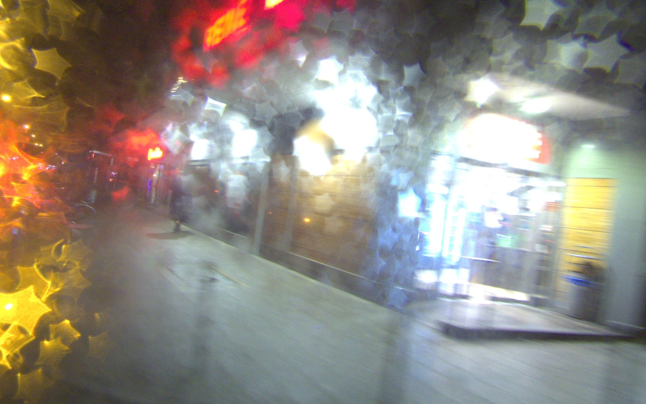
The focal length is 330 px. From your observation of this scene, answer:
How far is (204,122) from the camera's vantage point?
10.5 m

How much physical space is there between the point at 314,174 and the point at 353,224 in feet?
5.15

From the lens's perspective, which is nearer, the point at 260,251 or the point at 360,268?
the point at 360,268

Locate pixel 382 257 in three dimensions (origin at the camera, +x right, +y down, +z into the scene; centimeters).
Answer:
(92, 70, 528)

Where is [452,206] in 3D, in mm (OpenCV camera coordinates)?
(2084, -70, 5404)

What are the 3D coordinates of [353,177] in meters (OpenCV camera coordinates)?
(0.53, -0.58, 5.98)

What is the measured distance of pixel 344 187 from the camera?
20.2ft

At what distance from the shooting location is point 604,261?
5.40 metres

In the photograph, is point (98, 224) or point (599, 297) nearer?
point (599, 297)

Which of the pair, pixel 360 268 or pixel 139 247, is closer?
pixel 360 268

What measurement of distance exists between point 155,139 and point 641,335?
1777cm

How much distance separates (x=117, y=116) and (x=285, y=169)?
91.4ft

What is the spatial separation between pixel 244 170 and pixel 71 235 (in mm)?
4606

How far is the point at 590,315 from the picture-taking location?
549 centimetres

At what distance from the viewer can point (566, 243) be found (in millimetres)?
5974

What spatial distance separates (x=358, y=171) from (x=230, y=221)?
5140 millimetres

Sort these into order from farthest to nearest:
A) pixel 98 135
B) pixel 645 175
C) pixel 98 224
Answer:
pixel 98 135 > pixel 98 224 > pixel 645 175

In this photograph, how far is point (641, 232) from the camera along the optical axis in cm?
509

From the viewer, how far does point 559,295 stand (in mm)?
5948

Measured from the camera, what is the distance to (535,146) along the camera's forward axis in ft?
19.0

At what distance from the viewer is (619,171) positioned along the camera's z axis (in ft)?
17.8

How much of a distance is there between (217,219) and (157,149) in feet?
29.8

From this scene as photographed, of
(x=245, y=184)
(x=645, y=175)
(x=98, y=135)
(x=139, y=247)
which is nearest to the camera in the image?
(x=645, y=175)
